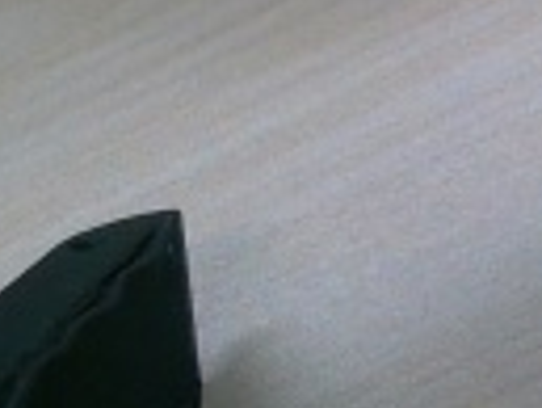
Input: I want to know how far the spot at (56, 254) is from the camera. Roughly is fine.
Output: About 3 inches
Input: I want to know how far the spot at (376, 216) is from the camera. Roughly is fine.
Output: About 4 inches
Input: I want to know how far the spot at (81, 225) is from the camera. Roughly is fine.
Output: About 5 inches
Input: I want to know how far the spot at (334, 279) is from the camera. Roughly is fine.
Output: About 4 inches
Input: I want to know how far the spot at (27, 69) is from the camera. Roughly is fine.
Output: About 5 inches
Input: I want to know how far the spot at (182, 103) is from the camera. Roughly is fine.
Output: About 5 inches
